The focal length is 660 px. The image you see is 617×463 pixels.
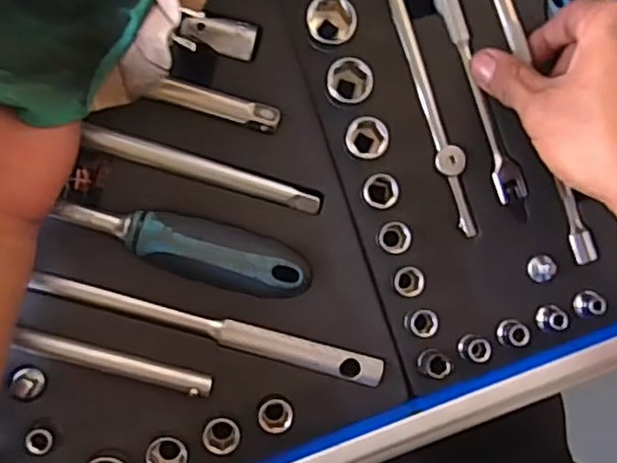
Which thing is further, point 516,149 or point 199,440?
point 516,149

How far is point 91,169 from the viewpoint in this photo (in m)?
0.386

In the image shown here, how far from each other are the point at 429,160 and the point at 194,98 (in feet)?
0.455

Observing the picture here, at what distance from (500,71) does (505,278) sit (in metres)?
0.120

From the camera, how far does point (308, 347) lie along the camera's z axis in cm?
37.7

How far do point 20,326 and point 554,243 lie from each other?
12.24 inches

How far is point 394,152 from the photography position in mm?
386

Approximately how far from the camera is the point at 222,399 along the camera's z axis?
0.364 meters

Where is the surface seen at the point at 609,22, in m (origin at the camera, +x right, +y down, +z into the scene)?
(0.147, -0.101, 0.326)

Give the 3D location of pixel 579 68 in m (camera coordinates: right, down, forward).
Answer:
(0.137, -0.082, 0.336)

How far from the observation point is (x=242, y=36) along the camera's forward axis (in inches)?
14.92

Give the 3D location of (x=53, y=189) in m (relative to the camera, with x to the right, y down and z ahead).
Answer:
(-0.128, -0.020, 0.339)

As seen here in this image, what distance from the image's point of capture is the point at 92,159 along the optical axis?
0.386 metres

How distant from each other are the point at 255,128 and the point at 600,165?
0.184m

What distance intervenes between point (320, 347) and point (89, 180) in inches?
6.46

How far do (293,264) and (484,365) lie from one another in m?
0.125

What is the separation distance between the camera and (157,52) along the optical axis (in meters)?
0.329

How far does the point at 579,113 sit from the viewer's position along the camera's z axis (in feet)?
1.065

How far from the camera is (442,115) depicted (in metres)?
0.394
